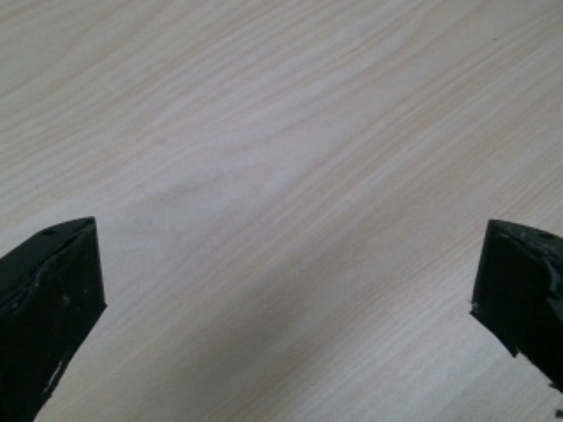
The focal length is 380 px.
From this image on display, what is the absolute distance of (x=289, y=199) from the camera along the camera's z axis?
0.19 metres

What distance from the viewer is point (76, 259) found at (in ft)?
0.25

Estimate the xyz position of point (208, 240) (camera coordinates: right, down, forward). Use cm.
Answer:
(-3.4, 1.4, 17.7)

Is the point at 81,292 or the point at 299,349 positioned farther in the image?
the point at 299,349

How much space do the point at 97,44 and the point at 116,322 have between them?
0.507 ft

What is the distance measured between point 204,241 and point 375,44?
15.2 cm

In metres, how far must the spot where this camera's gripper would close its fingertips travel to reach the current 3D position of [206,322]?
0.07

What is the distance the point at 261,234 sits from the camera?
0.593 ft

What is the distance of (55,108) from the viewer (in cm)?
19.3

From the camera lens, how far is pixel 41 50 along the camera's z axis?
204mm

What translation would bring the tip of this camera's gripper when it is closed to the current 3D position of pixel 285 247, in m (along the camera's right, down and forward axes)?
(0.001, 0.009, 0.066)

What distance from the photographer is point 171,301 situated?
0.17 meters

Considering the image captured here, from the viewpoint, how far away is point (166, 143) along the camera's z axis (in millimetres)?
192

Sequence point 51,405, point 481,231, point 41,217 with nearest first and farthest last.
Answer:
point 51,405
point 41,217
point 481,231

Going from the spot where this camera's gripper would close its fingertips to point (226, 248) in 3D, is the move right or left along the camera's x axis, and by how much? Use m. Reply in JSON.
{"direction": "left", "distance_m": 0.027}

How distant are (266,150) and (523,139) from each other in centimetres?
13.8

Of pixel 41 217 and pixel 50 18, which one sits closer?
pixel 41 217

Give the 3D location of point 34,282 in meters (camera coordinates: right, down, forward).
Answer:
(-0.044, 0.013, 0.065)

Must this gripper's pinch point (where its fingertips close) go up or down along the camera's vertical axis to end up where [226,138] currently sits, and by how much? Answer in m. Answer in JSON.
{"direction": "up", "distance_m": 0.045}

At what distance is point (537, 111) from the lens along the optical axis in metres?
0.22

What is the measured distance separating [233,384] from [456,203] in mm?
137

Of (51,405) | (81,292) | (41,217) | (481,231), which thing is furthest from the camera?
(481,231)

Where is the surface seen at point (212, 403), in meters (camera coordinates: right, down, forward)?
(-0.029, 0.079, 0.154)

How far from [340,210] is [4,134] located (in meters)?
0.17

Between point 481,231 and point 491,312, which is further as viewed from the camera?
point 481,231

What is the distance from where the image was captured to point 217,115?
0.20m

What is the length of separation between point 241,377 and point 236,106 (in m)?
0.13
